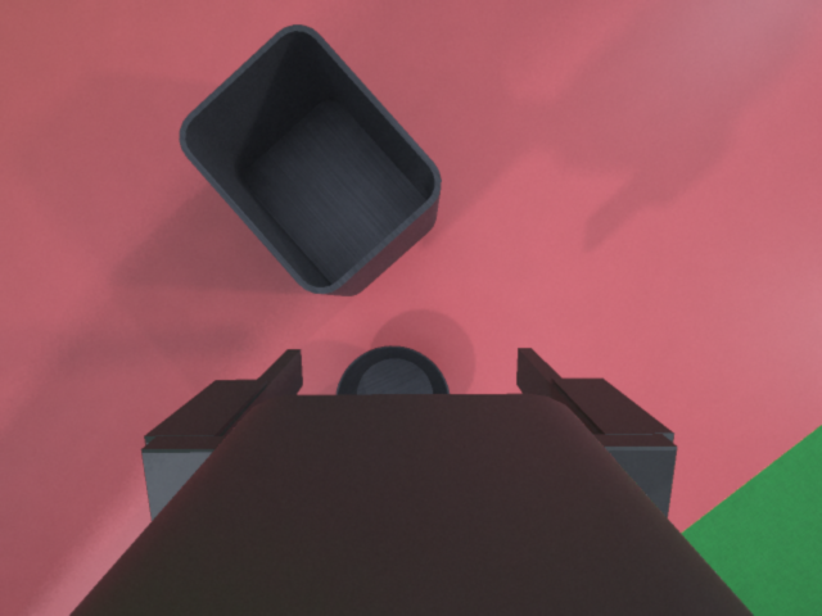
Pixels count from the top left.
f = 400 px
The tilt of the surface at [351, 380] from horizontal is 62 deg.
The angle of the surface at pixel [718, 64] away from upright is 90 deg.
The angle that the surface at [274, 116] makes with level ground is 90 deg.
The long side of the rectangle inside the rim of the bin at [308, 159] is 90 millimeters.
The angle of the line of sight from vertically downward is 2 deg.
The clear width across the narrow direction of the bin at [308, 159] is 69 millimeters.
